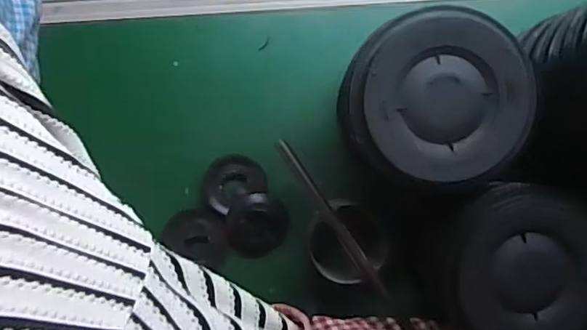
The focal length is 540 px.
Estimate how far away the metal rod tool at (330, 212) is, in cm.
47.0
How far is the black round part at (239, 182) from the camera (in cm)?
51.8
